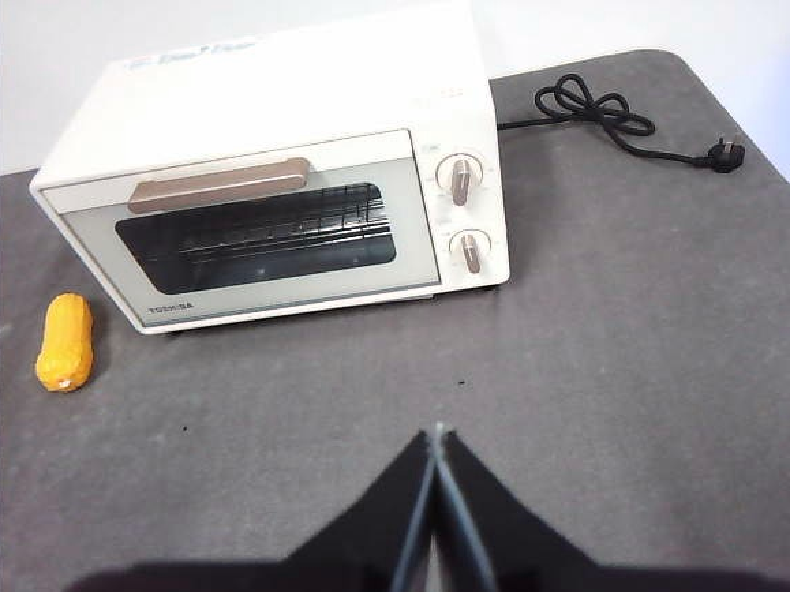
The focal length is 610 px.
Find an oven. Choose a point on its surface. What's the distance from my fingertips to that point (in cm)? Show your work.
Where the fingertips would meet: at (445, 472), depth ≈ 12.3 cm
Oven: at (266, 67), depth ≈ 53.9 cm
Ahead = object depth - fingertip depth = 53.9 - 12.3 = 41.6 cm
Right of the fingertips ≈ -15.3 cm
Down from the fingertips ≈ -25.5 cm
Straight-line distance = √(ahead² + right² + down²) = √(41.6² + (-15.3)² + (-25.5)²) = 51.1 cm
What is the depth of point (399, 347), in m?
0.574
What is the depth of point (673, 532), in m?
0.425
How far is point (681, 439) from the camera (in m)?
0.471
